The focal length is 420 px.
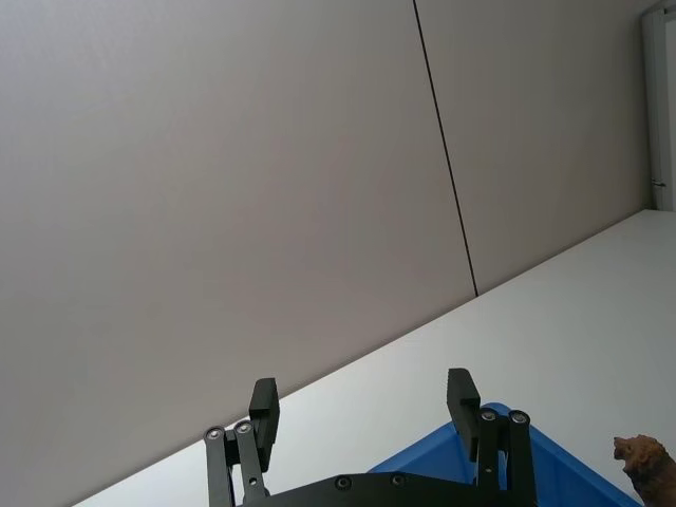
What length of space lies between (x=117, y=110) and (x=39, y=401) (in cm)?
34.0

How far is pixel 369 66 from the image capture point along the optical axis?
557 millimetres

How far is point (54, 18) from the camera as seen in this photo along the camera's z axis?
0.418 metres

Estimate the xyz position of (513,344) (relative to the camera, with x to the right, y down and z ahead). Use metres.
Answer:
(0.231, 0.129, 0.549)

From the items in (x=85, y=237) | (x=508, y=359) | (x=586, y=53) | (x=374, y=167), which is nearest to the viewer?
(x=85, y=237)

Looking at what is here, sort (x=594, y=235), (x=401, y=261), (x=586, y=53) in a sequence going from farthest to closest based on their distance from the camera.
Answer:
(x=594, y=235) → (x=586, y=53) → (x=401, y=261)

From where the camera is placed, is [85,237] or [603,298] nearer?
[85,237]

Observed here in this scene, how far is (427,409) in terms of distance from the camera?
0.484 meters

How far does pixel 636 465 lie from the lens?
0.952ft

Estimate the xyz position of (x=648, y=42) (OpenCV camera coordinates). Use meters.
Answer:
(0.535, -0.356, 0.717)

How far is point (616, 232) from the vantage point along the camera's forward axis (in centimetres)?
76.6

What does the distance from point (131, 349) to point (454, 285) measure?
1.559ft

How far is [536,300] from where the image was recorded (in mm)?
631

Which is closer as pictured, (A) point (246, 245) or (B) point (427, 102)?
(A) point (246, 245)

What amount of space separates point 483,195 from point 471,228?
0.182 feet

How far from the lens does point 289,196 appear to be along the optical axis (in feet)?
1.783

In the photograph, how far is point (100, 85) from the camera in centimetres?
44.2

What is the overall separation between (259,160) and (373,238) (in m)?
0.195

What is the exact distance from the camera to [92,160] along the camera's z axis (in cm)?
45.0

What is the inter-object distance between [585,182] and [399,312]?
42.9 cm

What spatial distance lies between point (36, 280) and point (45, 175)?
0.114m

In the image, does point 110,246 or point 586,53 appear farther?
point 586,53

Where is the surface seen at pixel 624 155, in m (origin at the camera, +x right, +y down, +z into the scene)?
(0.535, -0.172, 0.774)
